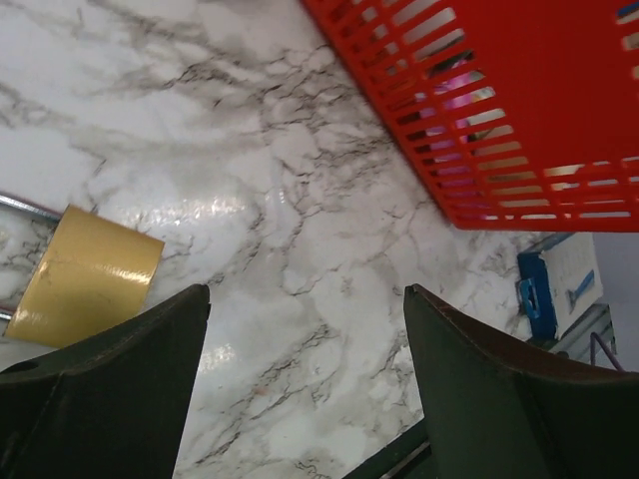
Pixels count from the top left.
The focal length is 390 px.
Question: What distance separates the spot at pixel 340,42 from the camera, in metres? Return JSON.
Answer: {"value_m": 0.313}

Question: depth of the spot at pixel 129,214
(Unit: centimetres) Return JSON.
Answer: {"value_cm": 22.0}

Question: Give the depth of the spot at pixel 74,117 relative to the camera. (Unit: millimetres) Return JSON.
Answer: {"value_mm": 207}

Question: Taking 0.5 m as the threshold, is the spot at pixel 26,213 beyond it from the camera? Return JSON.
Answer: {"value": false}

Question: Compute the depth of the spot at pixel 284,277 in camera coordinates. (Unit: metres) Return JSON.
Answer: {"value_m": 0.281}

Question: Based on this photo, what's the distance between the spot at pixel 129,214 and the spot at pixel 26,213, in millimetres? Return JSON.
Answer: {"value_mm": 47}

